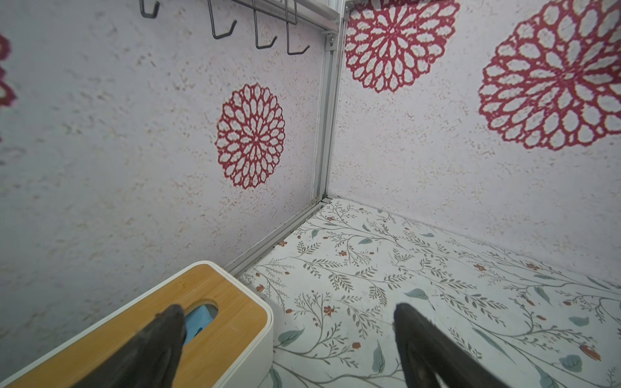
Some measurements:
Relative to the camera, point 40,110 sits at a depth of 17.9 centimetres.
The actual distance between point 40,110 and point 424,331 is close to 29.5 centimetres.
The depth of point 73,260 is 22.1 centimetres.
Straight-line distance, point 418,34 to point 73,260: 61.4 centimetres.
